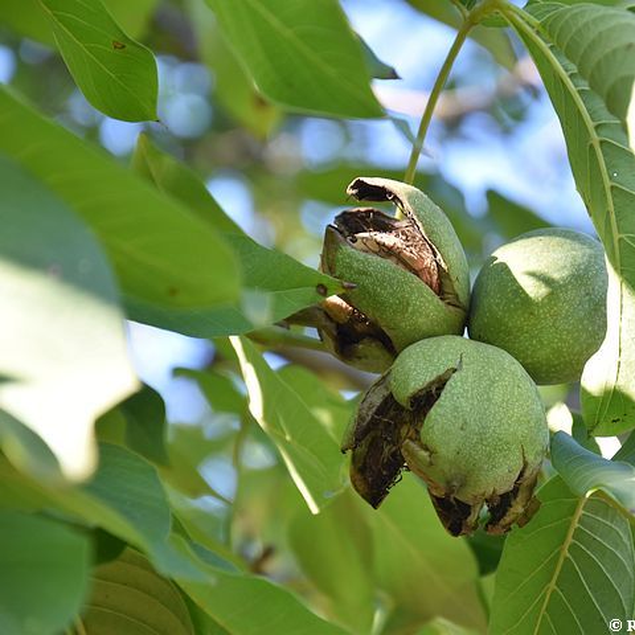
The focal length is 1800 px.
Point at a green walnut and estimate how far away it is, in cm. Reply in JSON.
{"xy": [454, 434], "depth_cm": 47.7}
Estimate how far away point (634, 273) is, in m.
0.503
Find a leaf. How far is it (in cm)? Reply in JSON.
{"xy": [254, 259], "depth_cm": 50.4}
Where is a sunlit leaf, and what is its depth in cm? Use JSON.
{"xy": [293, 429], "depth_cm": 53.7}
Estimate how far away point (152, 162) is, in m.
0.577
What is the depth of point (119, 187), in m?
0.400
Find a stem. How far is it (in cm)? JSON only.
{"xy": [437, 93], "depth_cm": 56.5}
